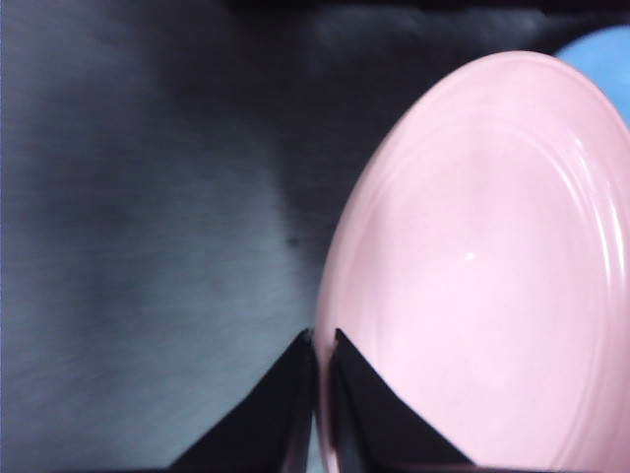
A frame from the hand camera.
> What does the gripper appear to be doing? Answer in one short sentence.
It appears to be picking up or putting down a dish by its rim.
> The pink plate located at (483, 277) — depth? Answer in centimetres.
16.2
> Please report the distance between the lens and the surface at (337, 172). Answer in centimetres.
22.8
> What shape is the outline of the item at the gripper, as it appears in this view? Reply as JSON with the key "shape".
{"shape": "oval"}
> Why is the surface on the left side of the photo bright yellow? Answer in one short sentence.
It isn't bright yellow; the surface on the left is dark grey.
